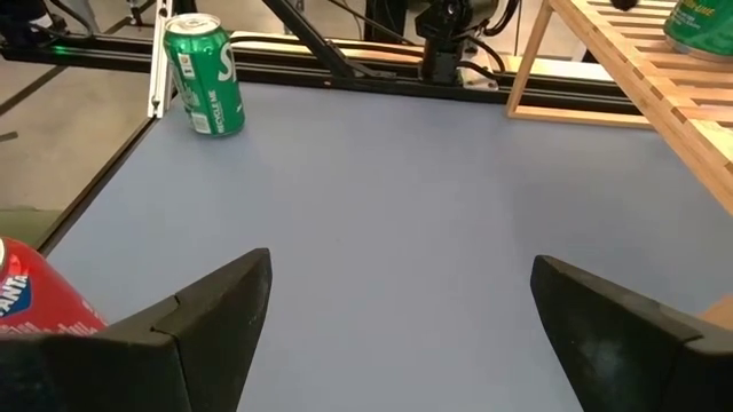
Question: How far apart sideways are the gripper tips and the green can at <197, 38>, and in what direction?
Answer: About 18.2 centimetres to the left, I think.

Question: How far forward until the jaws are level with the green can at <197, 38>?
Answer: Something like 30.3 centimetres.

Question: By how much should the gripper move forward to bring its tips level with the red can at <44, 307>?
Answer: Roughly 6.1 centimetres ahead of the tips.

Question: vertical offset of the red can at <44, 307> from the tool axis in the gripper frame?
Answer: Move 5.8 centimetres down.

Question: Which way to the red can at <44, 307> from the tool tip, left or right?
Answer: Left, no doubt.

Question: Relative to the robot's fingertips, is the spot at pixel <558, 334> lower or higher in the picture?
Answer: The spot at pixel <558, 334> is lower in the picture.

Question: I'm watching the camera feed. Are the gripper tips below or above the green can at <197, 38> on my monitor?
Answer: The gripper tips appear below the green can at <197, 38> in the picture.

